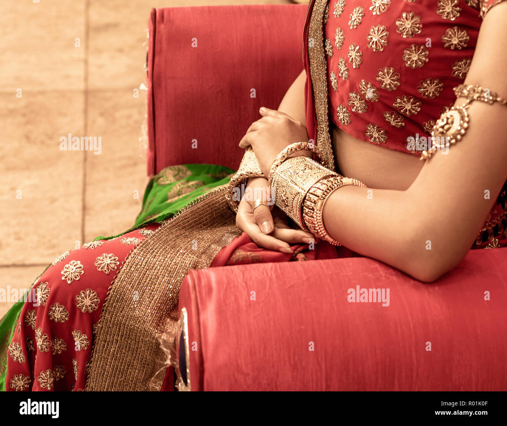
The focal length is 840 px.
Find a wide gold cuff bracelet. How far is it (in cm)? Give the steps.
Location: (296, 184)
Opposite edges: (284, 212), (308, 157)
Span in pixels = sqrt((308 - 284)**2 + (212 - 157)**2) = 60 px
Actual span ~ 6.3 cm
Depth = focal length * actual span / span in pixels = 840 * 6.3 / 60 = 88.2 cm
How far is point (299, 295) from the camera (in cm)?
76.9
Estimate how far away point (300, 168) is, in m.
0.891
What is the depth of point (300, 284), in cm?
77.8
